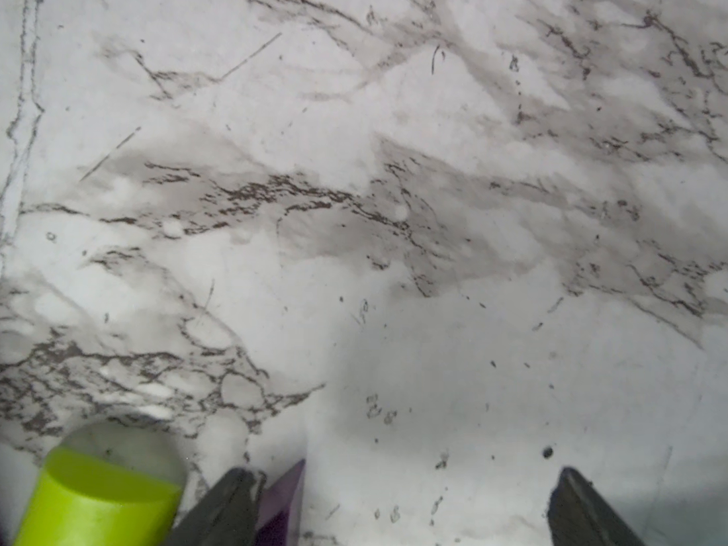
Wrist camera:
the purple triangle at (278, 537) left-right relation to gripper: Left.
measured depth of the purple triangle at (278, 537): 10.3 centimetres.
hand-cam up/down offset from the gripper axis to the purple triangle at (278, 537): 1.4 centimetres down.
